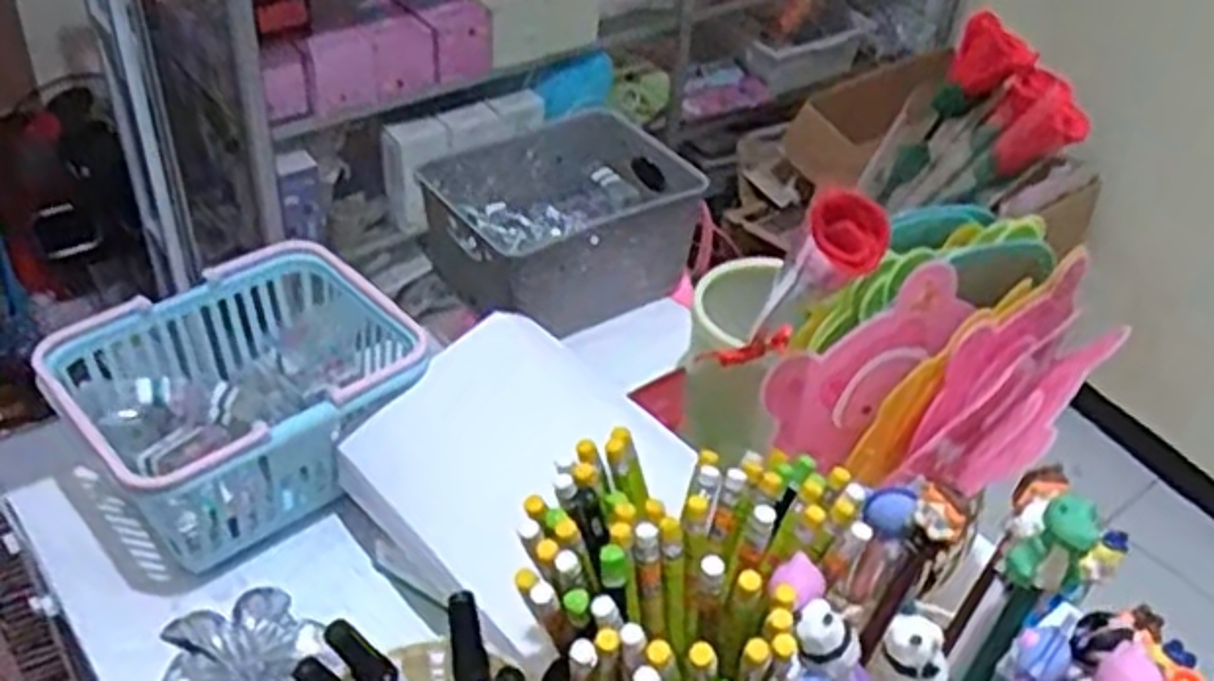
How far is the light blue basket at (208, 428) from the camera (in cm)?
57.2
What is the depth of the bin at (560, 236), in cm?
65.9
